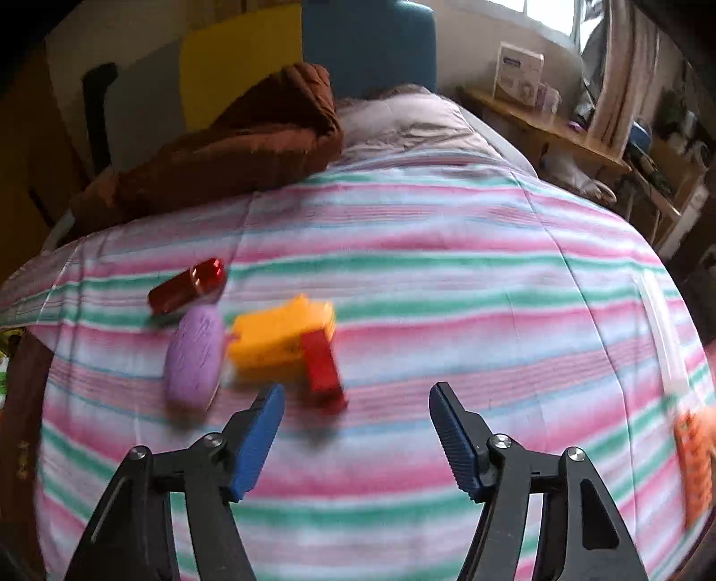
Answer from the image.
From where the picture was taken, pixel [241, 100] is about 15 inches away.
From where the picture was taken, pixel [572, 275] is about 8 inches away.
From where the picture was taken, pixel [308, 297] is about 8 inches away.
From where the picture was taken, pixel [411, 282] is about 8 inches away.
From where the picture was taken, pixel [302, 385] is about 7 inches away.
